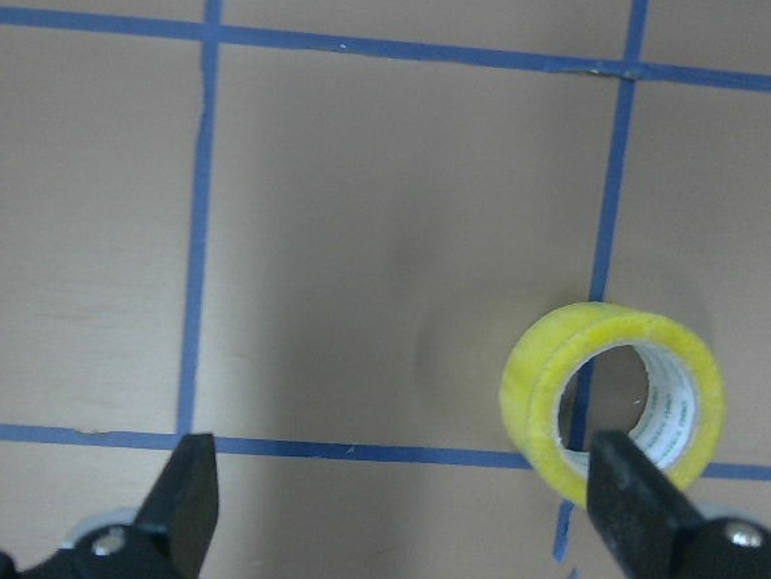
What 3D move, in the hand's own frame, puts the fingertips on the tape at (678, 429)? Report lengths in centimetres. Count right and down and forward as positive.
[16.4, 7.3, 18.1]
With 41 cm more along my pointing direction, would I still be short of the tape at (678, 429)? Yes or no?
No.
